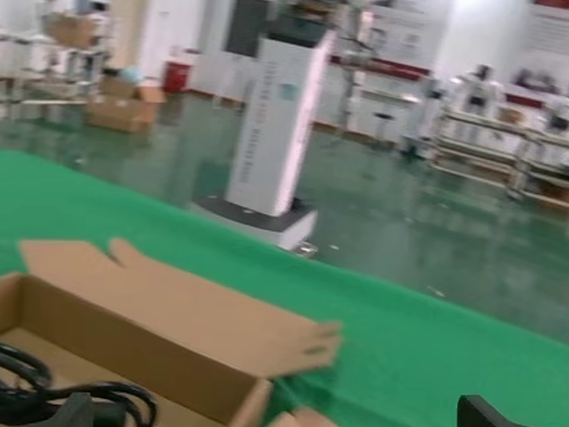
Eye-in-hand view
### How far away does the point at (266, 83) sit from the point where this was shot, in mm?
2450 mm

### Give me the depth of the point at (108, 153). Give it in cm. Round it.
416 cm

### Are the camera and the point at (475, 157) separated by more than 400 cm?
yes

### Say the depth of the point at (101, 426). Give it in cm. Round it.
33 cm

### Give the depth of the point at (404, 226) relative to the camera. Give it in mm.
3976 mm

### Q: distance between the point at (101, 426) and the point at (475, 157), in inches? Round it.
251 in

